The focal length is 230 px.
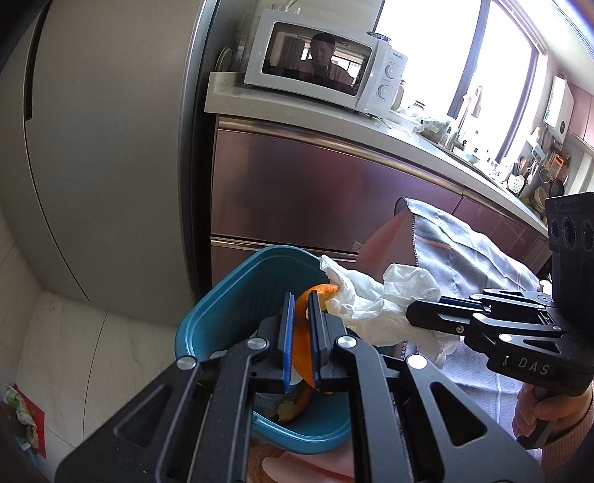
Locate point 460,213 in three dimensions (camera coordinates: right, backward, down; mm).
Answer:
(536, -620, -87)

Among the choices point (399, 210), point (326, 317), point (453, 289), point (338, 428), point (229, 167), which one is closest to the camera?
point (326, 317)

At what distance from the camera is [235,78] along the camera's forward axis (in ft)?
1.616

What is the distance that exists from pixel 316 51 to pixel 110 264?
2.704 feet

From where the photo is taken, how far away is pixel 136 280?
0.534 metres

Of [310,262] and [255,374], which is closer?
[255,374]

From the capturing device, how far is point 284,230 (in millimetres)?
598

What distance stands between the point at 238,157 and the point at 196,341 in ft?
1.252

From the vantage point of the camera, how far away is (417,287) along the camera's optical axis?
139 mm

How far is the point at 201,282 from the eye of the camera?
0.672 metres

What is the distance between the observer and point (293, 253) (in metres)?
0.279

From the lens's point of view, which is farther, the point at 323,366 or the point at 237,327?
the point at 237,327

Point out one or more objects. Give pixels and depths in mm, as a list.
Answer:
- open teal plastic bin [238,297]: 258 mm

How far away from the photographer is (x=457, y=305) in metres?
0.124

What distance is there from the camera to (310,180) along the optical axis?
0.507m

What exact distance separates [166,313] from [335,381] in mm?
764

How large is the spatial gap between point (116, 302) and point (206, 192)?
54.8 centimetres

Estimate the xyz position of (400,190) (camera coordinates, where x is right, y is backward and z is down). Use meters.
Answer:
(0.260, -0.542, -0.128)
